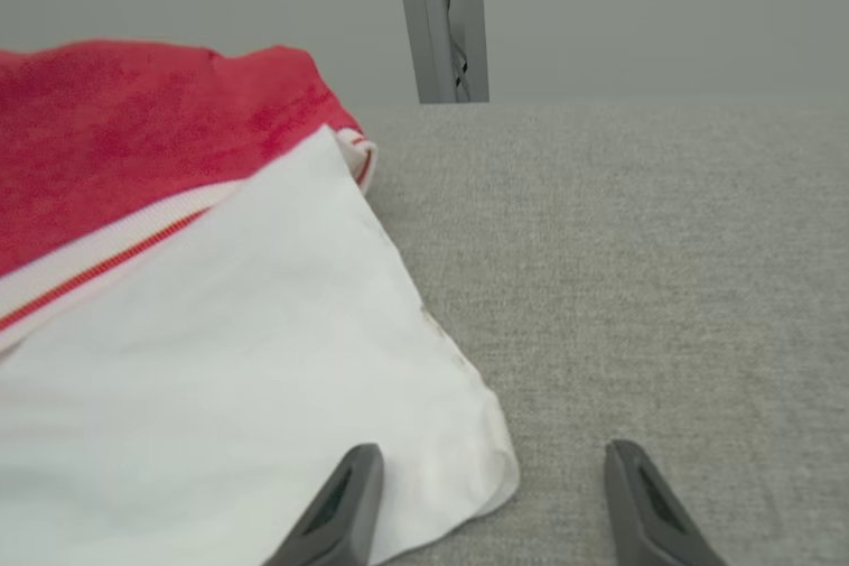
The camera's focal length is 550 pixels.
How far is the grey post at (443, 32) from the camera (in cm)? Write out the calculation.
Real size ≈ 6.2 cm
Edge pixels: (409, 34), (484, 30)
Apparent size = √((484 - 409)² + (34 - 30)²) = 75 px
Distance = focal length · real size / apparent size = 550 · 6.2 / 75 = 45.5 cm
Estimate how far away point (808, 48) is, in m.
0.44
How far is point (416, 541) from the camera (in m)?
0.09
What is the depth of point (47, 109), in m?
0.12
